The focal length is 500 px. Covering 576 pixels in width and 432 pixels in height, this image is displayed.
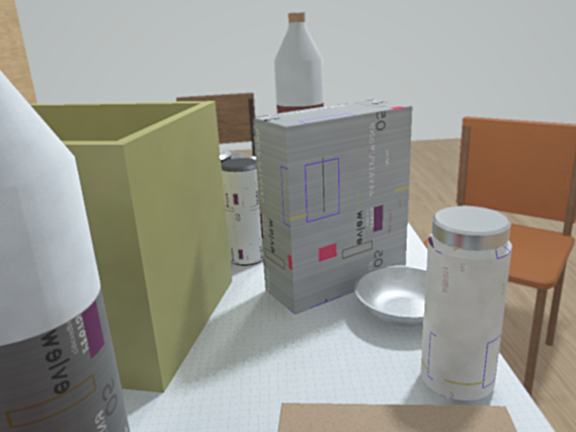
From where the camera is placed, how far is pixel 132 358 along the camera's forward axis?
433mm

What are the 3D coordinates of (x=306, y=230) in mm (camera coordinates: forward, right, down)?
(518, 19, 15)

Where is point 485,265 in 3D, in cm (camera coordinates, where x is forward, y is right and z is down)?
(36.0, 14.2, 3.6)

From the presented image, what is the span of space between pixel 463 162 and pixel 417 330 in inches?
59.69

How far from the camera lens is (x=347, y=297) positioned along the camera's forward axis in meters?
0.572

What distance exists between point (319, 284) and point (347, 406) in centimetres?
19.9

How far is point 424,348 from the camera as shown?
16.48 inches

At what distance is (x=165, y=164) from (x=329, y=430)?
0.247 metres

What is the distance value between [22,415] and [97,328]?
0.055 metres

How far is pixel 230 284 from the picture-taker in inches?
24.18

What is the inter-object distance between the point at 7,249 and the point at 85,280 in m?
0.049

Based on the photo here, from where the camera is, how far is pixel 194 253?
1.638 ft

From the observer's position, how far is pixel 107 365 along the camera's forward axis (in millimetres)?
301

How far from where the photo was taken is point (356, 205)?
546mm

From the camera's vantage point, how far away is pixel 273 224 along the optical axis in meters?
0.537

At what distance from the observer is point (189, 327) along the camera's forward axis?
0.492 m

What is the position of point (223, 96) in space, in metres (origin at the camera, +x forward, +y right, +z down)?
(2.732, -0.353, -0.651)

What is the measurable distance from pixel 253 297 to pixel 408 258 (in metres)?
0.215
